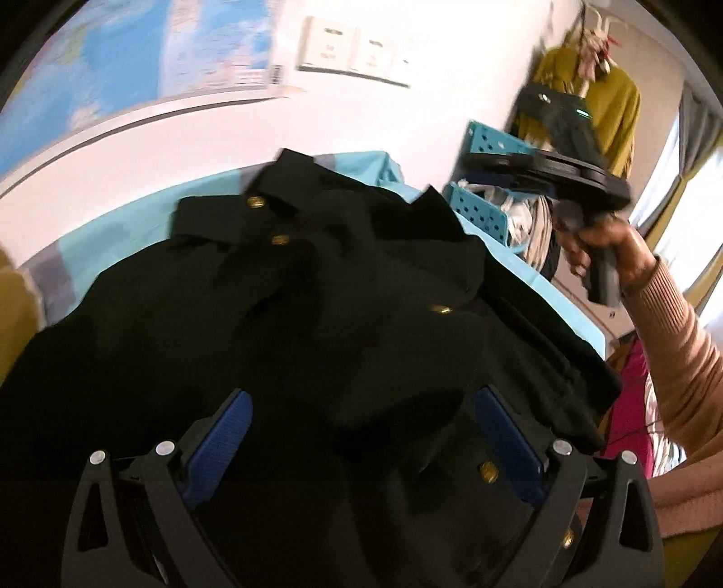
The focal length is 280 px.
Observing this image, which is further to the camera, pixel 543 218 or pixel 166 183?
pixel 543 218

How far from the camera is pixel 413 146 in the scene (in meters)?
0.566

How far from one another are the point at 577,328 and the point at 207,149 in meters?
0.561

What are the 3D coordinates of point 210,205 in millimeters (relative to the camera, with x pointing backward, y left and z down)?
(-248, 159, -111)

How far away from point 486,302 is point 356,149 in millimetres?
359

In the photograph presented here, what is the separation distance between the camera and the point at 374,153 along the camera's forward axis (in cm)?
47.9

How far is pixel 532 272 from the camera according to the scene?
15.33 inches

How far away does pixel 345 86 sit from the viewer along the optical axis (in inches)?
13.18

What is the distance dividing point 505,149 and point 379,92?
463 mm

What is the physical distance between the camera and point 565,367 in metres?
0.250

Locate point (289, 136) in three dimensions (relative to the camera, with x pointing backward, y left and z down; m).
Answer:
(-0.342, 0.107, -0.256)

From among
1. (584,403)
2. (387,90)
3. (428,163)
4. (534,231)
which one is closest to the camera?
(584,403)

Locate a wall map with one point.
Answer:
(113, 68)

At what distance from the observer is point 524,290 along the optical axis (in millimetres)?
308

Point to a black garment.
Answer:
[316, 294]

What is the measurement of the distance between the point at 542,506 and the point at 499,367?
0.220 m

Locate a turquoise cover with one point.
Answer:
(113, 235)

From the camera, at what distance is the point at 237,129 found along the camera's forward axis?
0.278 metres

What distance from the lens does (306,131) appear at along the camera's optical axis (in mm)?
356

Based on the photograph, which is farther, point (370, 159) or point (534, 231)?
point (534, 231)
